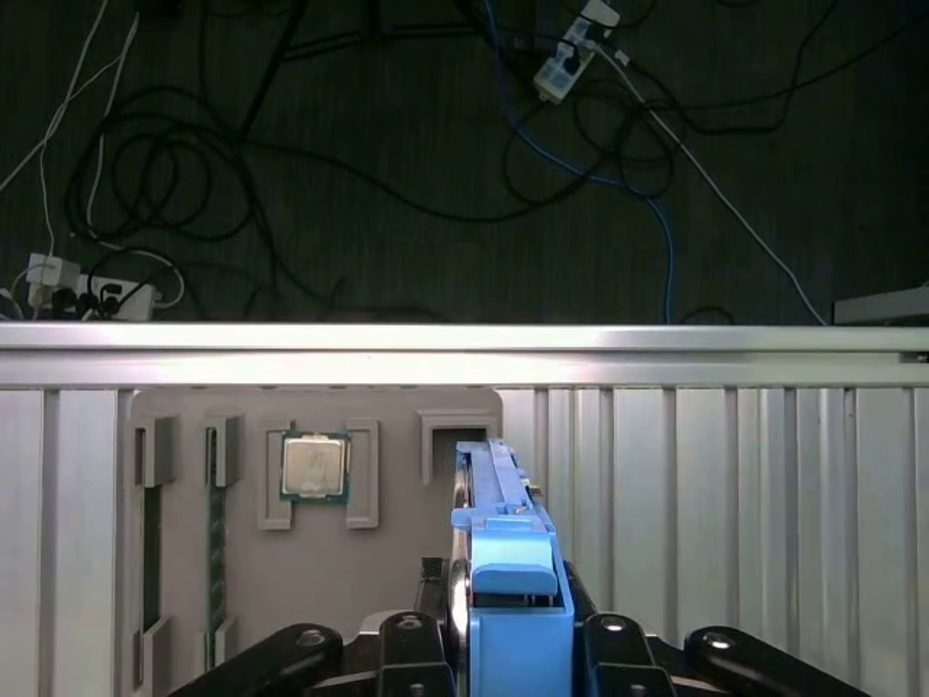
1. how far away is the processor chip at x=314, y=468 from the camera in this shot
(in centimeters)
Its depth is about 31.0 centimeters.
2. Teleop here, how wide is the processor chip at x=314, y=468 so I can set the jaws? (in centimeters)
Something like 3.5 centimeters.
